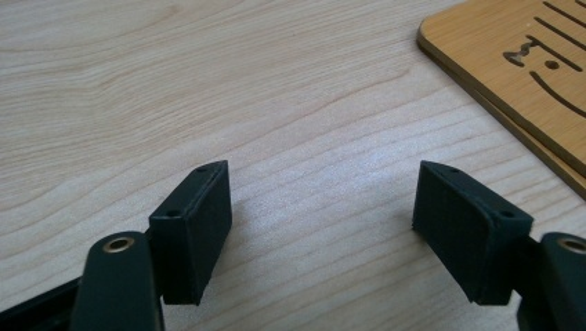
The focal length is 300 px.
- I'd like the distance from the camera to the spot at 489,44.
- Around 141 mm
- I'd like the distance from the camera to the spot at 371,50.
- Around 151 mm
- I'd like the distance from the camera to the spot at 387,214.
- Around 108 mm
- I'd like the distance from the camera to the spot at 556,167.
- Around 114 mm
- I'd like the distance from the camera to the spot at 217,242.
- Around 82 mm
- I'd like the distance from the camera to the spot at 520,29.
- Around 146 mm
